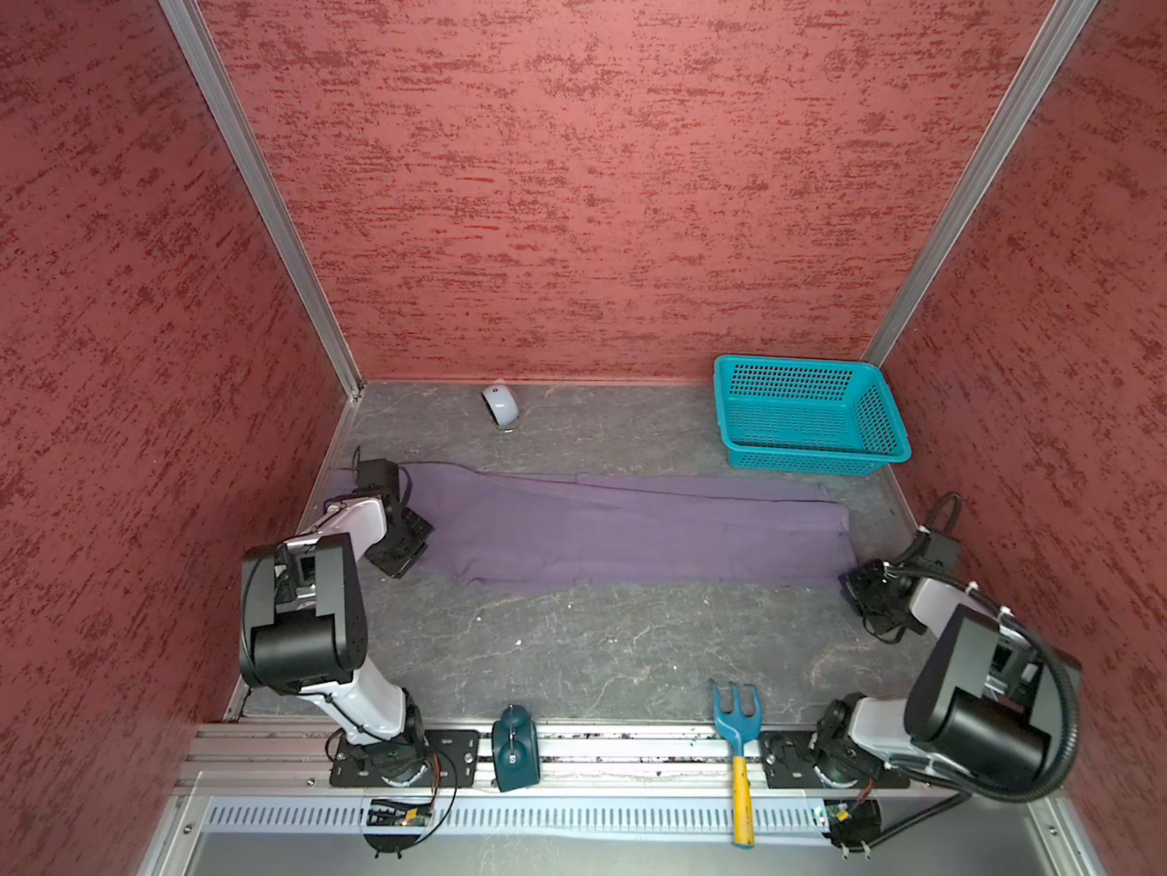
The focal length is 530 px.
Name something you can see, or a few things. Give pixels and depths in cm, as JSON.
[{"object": "white egg-shaped timer", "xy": [499, 399], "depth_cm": 108.9}]
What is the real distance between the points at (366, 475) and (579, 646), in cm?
43.2
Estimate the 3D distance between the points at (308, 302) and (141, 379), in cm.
44.0
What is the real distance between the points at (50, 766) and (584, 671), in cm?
63.0
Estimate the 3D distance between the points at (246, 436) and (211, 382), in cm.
12.1
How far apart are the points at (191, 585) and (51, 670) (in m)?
0.203
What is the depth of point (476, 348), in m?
1.190
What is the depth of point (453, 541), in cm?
96.9
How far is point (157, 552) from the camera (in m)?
0.696
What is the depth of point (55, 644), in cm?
56.5
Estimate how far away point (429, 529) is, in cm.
87.7
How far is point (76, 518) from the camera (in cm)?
58.8
